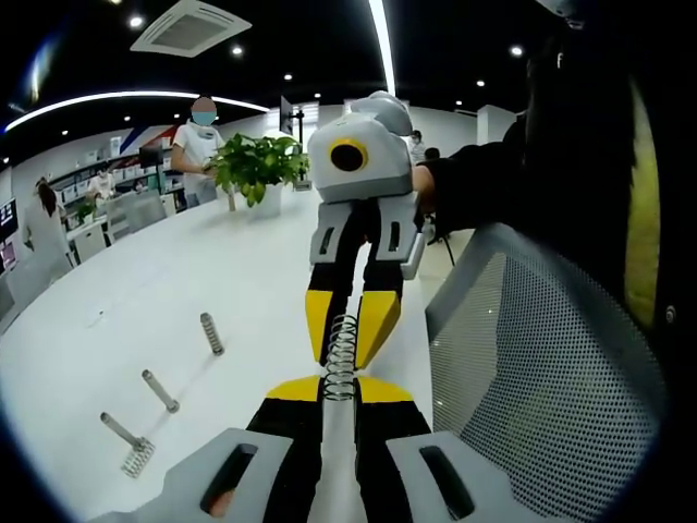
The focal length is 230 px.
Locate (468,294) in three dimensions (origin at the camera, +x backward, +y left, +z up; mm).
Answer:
(-274, -169, -32)

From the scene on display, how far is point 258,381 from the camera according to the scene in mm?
218

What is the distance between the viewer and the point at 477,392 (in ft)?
0.614

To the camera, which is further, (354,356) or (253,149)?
(253,149)

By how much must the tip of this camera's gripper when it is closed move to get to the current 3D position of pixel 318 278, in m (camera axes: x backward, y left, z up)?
(-0.043, 0.020, 0.053)

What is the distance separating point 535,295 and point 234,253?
0.586m

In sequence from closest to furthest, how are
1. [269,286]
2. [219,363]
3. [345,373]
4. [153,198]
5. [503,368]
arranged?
[345,373] → [503,368] → [219,363] → [269,286] → [153,198]

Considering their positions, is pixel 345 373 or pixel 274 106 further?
pixel 274 106

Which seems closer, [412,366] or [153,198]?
[412,366]

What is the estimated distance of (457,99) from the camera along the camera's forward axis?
11.181 ft

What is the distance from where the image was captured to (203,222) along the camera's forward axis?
816 millimetres

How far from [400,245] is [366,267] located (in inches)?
1.05

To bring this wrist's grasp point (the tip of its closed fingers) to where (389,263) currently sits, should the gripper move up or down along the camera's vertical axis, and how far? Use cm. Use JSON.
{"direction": "up", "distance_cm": 6.3}

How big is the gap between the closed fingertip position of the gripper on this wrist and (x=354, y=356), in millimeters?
15

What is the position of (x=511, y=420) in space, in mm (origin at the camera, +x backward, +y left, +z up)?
(-127, -147, -130)

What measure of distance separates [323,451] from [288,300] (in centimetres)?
24.3

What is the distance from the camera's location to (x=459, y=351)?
24.7 cm

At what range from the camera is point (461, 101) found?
3441 millimetres

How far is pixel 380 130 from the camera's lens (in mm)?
133

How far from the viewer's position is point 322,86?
3.675 metres

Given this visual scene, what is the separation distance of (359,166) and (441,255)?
9.332 feet

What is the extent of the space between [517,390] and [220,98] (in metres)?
5.568

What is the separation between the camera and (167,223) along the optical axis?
0.855 meters

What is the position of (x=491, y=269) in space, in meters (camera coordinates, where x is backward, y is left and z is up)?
(-0.246, -0.188, 0.001)

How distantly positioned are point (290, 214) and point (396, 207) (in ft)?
2.535

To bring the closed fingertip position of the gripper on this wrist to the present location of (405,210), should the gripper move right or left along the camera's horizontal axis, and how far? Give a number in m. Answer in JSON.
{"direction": "right", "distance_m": 0.043}

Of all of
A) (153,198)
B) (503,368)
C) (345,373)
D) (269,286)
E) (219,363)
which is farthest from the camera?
(153,198)
